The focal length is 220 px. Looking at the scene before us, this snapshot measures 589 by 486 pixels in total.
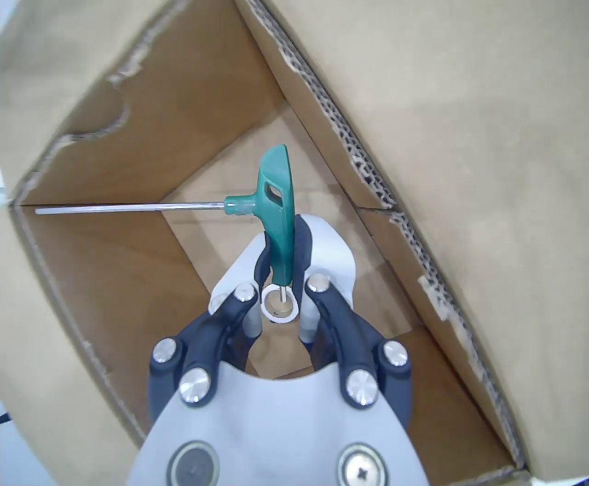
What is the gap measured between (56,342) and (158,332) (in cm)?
7.8

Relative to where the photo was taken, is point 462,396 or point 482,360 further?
point 462,396

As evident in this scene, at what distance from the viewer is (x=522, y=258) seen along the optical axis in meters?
0.068

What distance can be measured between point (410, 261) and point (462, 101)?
6.9 centimetres

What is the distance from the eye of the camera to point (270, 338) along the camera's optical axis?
0.284 meters

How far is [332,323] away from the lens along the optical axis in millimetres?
74

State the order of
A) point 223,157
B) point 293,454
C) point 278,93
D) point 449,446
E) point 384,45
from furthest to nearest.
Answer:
point 223,157 → point 278,93 → point 449,446 → point 384,45 → point 293,454

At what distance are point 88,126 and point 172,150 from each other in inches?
2.87

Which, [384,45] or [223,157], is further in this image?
[223,157]

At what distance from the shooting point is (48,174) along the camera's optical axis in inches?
5.91

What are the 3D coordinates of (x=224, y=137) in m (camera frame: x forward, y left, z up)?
(0.235, 0.068, 0.103)

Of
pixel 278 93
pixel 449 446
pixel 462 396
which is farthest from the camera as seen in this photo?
pixel 278 93

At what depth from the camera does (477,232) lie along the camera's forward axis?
0.074 meters

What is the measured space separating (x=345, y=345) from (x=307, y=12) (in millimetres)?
123

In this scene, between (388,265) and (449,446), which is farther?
(388,265)

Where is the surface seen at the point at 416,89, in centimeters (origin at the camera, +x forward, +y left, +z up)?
(7.2, -4.5, 4.9)

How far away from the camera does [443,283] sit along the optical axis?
0.291 feet

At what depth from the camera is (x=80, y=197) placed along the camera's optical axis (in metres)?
0.192

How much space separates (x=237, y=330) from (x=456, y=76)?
11.4cm

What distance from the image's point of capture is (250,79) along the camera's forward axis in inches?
6.97

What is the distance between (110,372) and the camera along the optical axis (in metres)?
0.158

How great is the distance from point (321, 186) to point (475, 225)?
0.592 ft

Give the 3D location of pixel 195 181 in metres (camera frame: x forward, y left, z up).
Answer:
(0.279, 0.118, 0.065)
